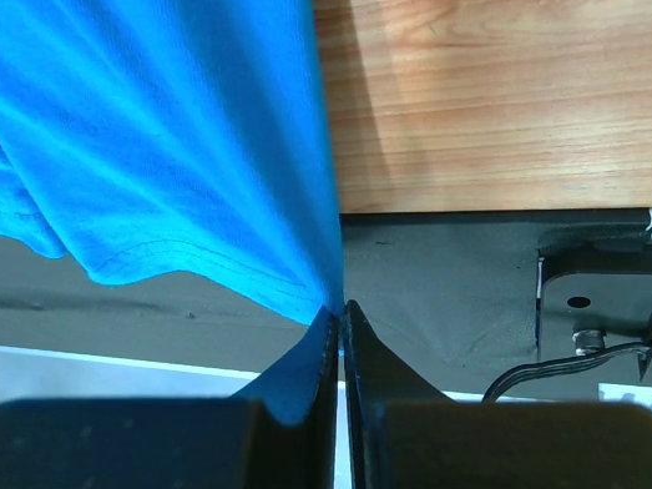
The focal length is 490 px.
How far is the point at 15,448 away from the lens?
1.29 inches

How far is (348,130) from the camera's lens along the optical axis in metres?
0.12

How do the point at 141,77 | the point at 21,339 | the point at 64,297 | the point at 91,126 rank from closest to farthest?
the point at 141,77, the point at 91,126, the point at 64,297, the point at 21,339

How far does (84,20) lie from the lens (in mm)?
107

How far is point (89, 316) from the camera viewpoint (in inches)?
10.64

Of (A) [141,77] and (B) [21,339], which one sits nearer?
(A) [141,77]

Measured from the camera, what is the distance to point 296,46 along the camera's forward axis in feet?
0.33

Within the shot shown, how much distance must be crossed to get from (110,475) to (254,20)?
0.294ft

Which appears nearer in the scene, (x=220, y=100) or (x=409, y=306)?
(x=220, y=100)

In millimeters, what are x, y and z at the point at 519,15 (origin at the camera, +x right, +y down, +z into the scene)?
(36, -43, 89)

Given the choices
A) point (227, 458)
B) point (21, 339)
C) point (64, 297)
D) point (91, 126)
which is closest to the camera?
point (227, 458)

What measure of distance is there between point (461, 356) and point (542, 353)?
0.03m

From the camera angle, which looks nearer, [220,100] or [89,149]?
[220,100]

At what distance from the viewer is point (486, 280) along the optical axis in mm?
153

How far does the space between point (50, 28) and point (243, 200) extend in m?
0.06

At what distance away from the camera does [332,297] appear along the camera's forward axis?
0.14m

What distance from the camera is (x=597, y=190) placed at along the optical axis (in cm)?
11.6

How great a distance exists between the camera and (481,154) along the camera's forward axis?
0.12m

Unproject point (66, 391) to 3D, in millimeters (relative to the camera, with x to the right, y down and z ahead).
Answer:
(-225, 128, 425)

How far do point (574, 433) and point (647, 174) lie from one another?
100 millimetres

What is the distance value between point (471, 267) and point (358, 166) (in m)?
0.05

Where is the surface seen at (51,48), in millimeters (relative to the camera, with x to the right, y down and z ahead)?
(-68, -49, 123)
